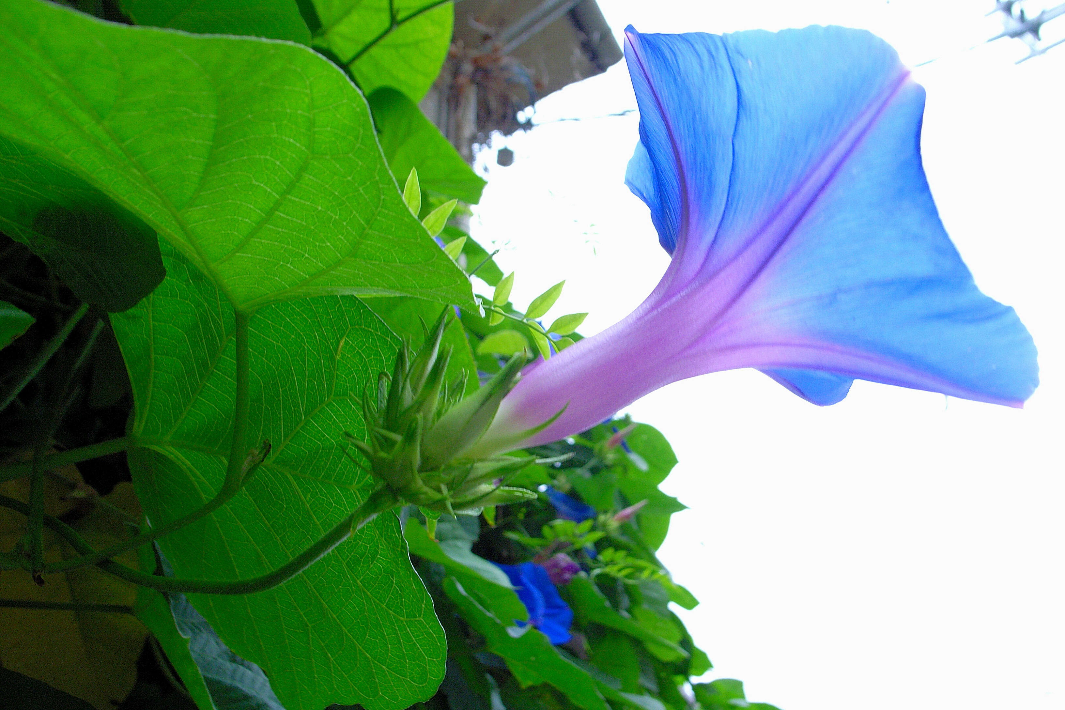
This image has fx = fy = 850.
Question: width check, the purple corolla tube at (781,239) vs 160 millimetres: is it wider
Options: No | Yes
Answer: No

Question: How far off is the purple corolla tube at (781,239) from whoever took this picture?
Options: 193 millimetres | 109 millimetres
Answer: 109 millimetres

